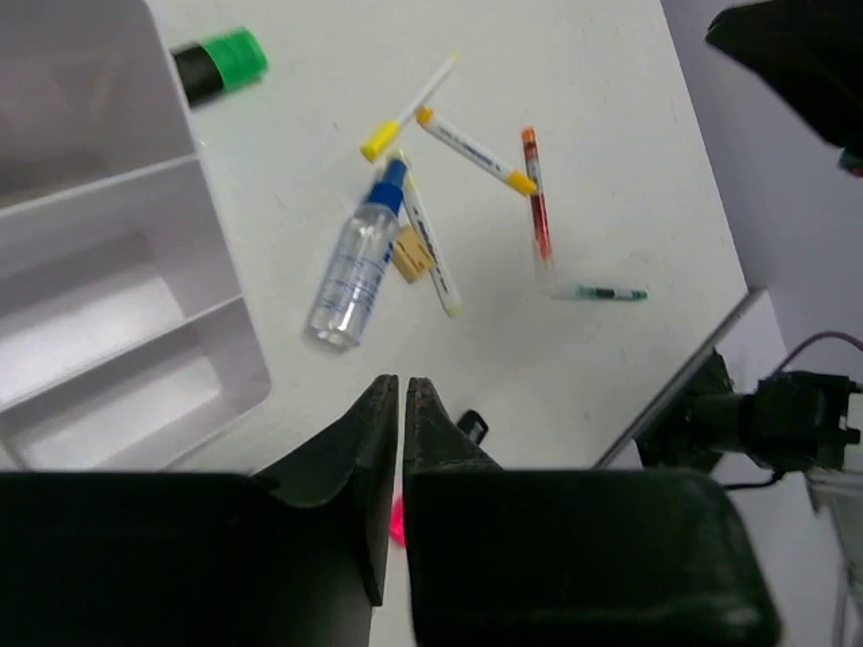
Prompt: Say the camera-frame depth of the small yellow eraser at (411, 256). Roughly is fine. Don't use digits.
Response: Thirty-six centimetres

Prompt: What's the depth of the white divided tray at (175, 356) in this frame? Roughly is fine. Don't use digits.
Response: Twenty-seven centimetres

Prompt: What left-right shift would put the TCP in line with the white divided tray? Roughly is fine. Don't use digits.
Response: Twelve centimetres left

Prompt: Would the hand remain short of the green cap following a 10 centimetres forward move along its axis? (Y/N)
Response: Y

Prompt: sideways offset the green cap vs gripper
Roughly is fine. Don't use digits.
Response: Ten centimetres left

